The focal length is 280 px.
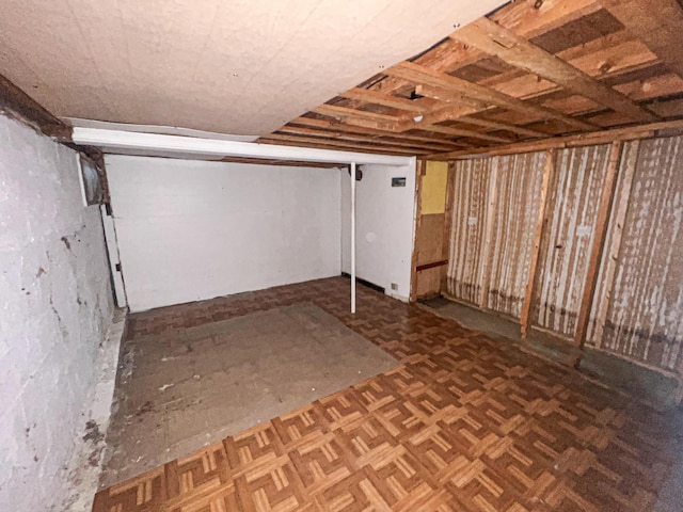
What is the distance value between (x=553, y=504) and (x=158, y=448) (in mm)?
2391

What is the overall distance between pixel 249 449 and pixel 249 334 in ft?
5.44

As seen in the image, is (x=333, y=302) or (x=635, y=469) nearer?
(x=635, y=469)

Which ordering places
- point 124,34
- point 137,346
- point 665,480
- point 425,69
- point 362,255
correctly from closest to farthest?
1. point 124,34
2. point 425,69
3. point 665,480
4. point 137,346
5. point 362,255

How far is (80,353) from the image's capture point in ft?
7.07

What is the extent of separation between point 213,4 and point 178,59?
390 mm

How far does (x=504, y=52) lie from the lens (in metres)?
1.11

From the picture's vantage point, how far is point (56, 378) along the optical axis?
1.66 m

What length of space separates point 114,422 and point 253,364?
3.58 feet

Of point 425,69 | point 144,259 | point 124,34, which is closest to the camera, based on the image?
point 124,34

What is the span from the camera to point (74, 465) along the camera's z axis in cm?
170

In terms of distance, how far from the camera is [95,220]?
339 cm

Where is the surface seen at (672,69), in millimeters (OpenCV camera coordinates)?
(1485, -834, 1268)

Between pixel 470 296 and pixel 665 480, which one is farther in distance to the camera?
pixel 470 296

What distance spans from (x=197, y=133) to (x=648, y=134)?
12.0ft

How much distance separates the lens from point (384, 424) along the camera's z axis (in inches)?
81.9

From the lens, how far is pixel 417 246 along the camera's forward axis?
4.22 metres

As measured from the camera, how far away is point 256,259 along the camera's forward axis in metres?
4.98

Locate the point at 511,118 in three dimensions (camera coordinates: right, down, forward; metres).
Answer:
(1.30, -1.05, 2.16)

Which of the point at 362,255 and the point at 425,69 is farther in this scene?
the point at 362,255

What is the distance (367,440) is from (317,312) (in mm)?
2241

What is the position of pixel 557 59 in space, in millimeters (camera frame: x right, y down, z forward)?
(902, -822, 1181)

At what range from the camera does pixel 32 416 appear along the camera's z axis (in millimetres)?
1342
